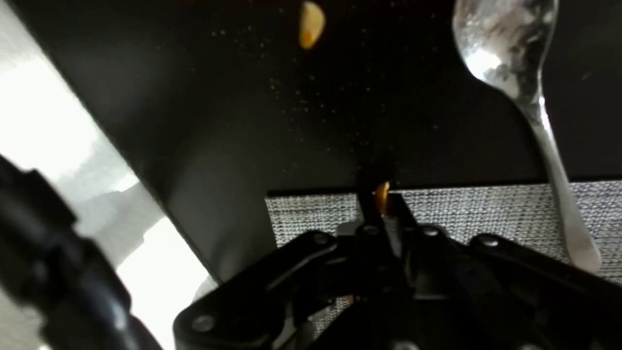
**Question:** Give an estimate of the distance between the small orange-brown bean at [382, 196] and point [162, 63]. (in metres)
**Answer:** Roughly 0.114 metres.

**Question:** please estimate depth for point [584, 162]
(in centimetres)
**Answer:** It's about 16.2 centimetres away.

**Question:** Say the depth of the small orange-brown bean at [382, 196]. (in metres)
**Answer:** Close to 0.168 metres.

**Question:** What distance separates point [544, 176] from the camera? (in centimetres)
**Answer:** About 16.7 centimetres from the camera.

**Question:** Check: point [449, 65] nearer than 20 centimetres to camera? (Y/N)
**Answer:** Y

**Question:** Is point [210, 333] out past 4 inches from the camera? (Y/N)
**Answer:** N

